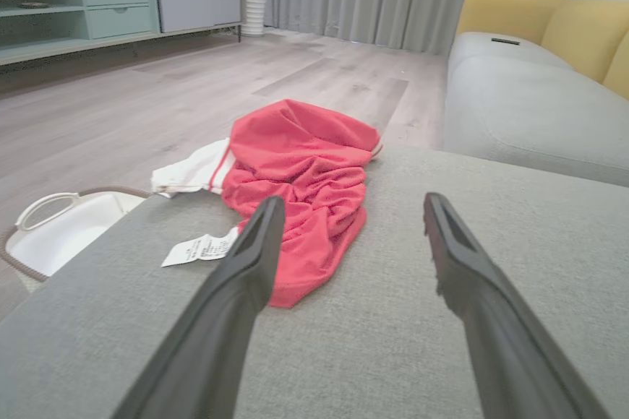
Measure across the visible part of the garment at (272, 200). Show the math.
Real span ~ 13.8 cm
Opposite edges: (221, 192), (365, 217)
Span in the image = sqrt((365 - 221)**2 + (217 - 192)**2) = 146 px
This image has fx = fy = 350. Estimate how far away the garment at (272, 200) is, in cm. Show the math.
Distance = focal length * real span / span in the image = 350 * 13.8 / 146 = 33.1 cm
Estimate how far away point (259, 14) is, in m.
3.236
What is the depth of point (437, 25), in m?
3.599
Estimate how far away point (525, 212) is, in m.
0.378
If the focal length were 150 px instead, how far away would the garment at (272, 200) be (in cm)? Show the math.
Distance = focal length * real span / span in the image = 150 * 13.8 / 146 = 14.2 cm
